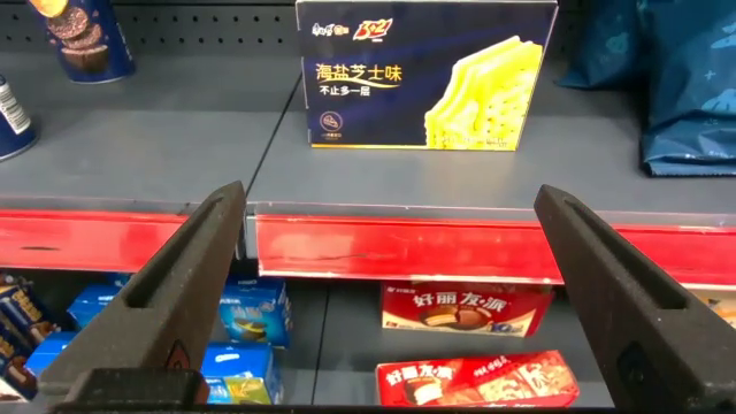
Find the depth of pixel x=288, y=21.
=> 17.7 inches.
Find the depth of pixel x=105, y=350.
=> 2.5 inches.
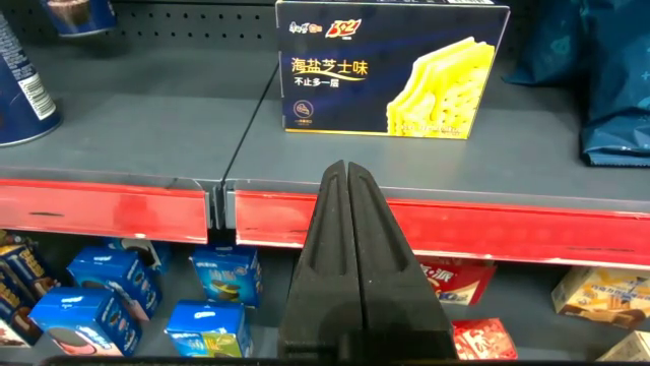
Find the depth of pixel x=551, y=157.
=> 10.7 inches.
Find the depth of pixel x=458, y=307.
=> 24.1 inches.
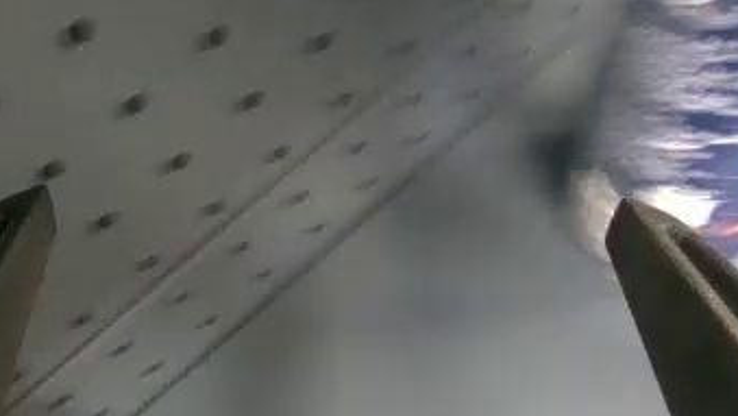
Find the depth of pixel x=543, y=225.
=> 10.1 inches.
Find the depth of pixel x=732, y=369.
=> 3.8 inches.
